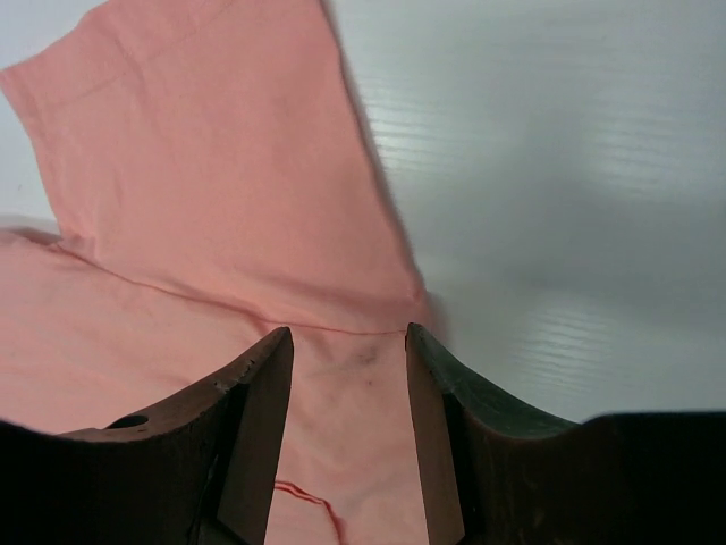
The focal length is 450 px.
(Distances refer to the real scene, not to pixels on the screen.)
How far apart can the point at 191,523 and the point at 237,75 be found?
0.180 meters

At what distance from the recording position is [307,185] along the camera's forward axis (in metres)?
0.197

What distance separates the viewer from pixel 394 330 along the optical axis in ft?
0.657

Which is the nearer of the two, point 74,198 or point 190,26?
point 190,26

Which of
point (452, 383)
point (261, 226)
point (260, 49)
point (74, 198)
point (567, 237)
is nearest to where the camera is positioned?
point (452, 383)

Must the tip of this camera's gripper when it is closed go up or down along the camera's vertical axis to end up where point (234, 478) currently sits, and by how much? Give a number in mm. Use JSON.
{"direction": "down", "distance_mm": 19}

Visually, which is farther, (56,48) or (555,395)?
(56,48)

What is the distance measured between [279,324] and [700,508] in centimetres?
20.4

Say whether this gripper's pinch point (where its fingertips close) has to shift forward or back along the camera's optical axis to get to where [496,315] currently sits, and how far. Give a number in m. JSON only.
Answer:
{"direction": "forward", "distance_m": 0.033}

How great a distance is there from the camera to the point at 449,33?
0.522 ft

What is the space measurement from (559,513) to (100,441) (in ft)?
0.149

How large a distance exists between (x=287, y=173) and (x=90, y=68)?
4.71 inches

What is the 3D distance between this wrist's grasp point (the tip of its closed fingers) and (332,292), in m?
0.060

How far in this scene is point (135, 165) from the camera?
0.228 meters

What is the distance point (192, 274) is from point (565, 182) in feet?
0.595

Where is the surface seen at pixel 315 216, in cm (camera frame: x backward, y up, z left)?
(-20.0, 2.6, 2.2)

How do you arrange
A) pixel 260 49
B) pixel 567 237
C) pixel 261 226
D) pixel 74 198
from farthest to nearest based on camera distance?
1. pixel 74 198
2. pixel 261 226
3. pixel 260 49
4. pixel 567 237

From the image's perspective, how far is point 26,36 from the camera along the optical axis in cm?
22.9

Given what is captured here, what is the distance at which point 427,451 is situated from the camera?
0.355 feet

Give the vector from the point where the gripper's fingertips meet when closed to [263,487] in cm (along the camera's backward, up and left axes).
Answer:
(4.1, -3.2, 2.0)

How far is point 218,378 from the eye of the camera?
98mm

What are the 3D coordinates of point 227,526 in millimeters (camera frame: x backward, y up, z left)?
(-81, -46, 25)

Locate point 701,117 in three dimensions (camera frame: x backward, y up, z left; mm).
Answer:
(-139, 50, -106)

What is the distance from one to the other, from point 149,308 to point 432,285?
0.163 meters

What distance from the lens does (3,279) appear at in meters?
0.294

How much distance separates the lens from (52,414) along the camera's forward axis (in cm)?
31.7

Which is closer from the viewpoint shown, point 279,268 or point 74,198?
point 279,268
